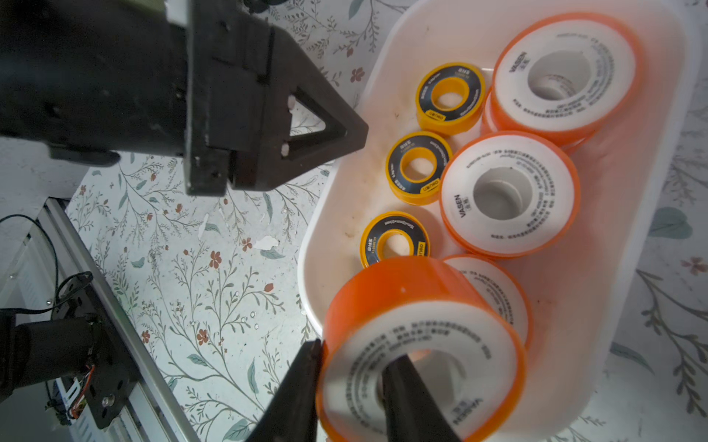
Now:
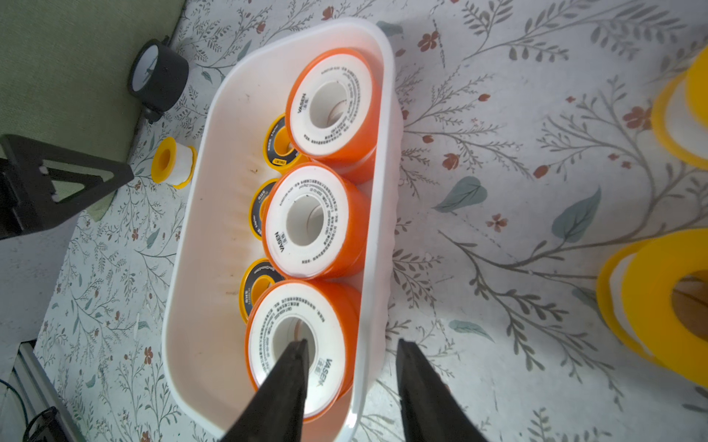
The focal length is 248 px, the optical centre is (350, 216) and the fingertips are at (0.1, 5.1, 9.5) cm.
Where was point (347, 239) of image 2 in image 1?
[561, 230]
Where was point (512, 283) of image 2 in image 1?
[694, 328]
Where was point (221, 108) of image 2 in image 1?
[404, 33]
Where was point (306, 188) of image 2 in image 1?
[511, 159]
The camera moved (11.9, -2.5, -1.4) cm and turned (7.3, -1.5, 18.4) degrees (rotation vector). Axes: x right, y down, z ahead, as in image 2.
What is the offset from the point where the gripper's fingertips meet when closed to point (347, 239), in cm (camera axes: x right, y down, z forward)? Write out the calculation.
In image 1: (561, 230)
Lens distortion: small
With the camera's turn undone = (561, 230) rotated by (-7.3, 1.5, -18.4) degrees = (570, 192)
Parallax in x = 570 - 347 = 223 px
Pixels from centre = 570 - 350 = 220 px
Depth = (focal length × move right - pixels from centre × move ahead) / parallax = (248 × 11.9 - 220 × (-1.4)) / 223 = (2951.2 - (-308)) / 223 = 3259.2 / 223 = 14.6 cm
Right of the camera = (x - centre x) × depth / focal length = (347 - 350) × 14.6 / 248 = -0.2 cm
Down from the camera = (y - centre y) × depth / focal length = (239 - 216) × 14.6 / 248 = 1.4 cm
From the fingertips = (right, down, depth) - fingertips = (-0.2, 1.4, 14.6) - (0.1, 5.1, 9.5) = (-0.3, -3.7, 5.1) cm
Between the fingers? no
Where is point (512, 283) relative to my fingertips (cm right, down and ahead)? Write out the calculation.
In image 1: (694, 328)
Lens distortion: small
With the camera's turn undone = (694, 328) rotated by (-7.3, 1.5, -18.4) degrees = (753, 245)
Parallax in x = 753 - 512 = 241 px
Pixels from centre = 753 - 350 = 403 px
Depth = (focal length × move right - pixels from centre × move ahead) / parallax = (248 × 11.9 - 403 × (-1.4)) / 241 = (2951.2 - (-564.2)) / 241 = 3515.4 / 241 = 14.6 cm
Right of the camera ≈ 9.5 cm
Down from the camera ≈ 3.7 cm
From the fingertips = (right, down, depth) - fingertips = (9.5, 3.7, 14.6) - (0.1, 5.1, 9.5) = (9.4, -1.4, 5.1) cm
Between the fingers? no
